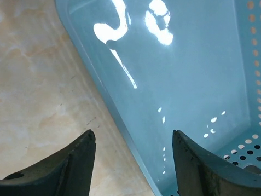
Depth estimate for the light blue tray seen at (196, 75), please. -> ~271 mm
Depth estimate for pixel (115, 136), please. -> ~253 mm
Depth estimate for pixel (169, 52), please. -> ~245 mm
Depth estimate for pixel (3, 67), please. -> ~188 mm
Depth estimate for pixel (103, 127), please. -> ~243 mm
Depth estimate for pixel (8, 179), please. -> ~71 mm
